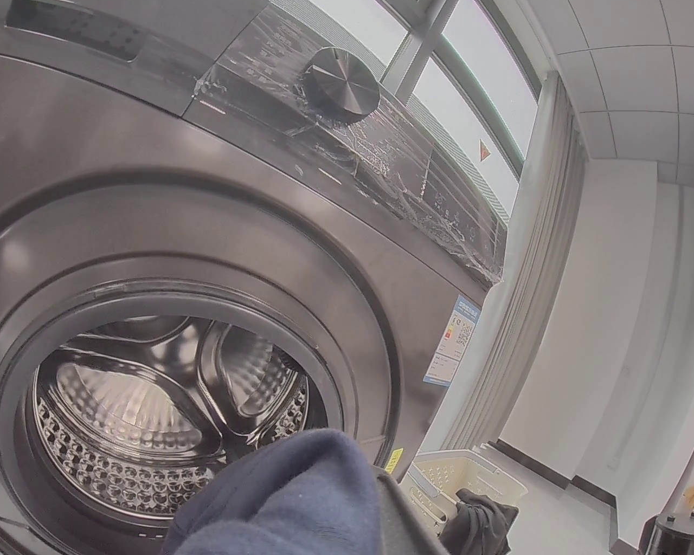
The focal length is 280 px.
[INFO] measured depth of point <251, 189>: 17.9 cm.
[INFO] 3D dist point <370, 124> to point <421, 378>: 26.0 cm.
[INFO] point <421, 378>-point <593, 243> closer to camera: Point <421, 378>.
[INFO] 3D distance between point <283, 397> and point <593, 243>: 273.5 cm.
[INFO] range point <251, 189> to point <420, 331>: 20.9 cm.
